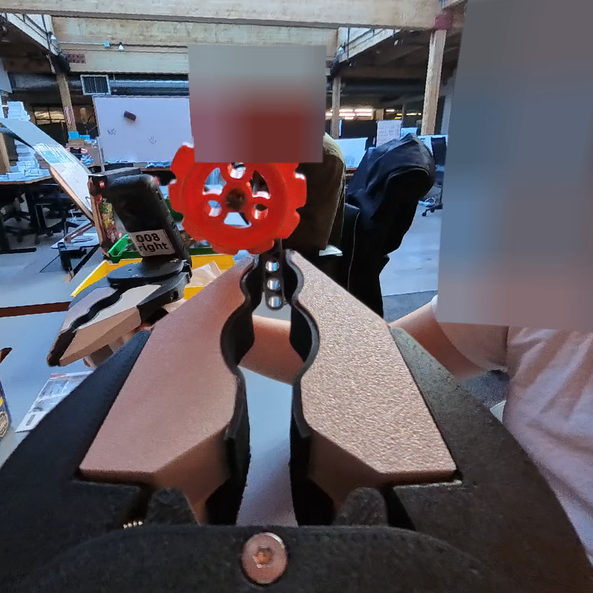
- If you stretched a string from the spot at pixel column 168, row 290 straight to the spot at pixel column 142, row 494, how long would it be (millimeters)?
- 268 millimeters.
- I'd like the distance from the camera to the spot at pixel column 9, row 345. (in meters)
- 0.673 meters.
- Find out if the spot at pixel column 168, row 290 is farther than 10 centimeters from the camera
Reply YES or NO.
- YES.
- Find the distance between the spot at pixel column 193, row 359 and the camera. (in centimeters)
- 8.6 centimeters.
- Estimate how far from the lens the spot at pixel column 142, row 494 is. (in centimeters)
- 6.1 centimeters.
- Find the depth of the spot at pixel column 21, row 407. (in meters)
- 0.512 meters.
